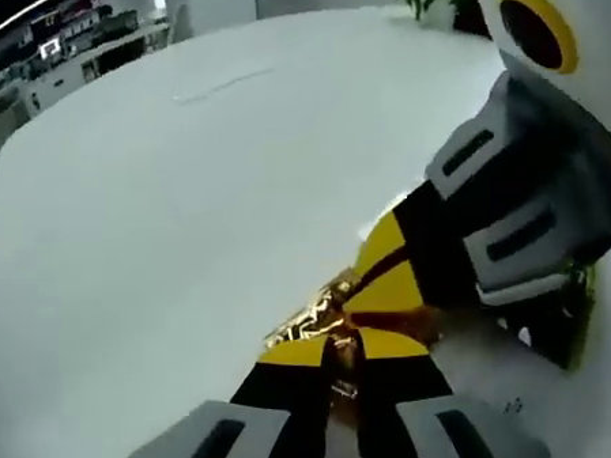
depth at the white table at column 184, row 212 (cm): 20.1
the white table at column 184, row 212 / point column 185, row 265 distance (cm): 4.9
camera depth of point column 134, row 52 (cm): 211.7
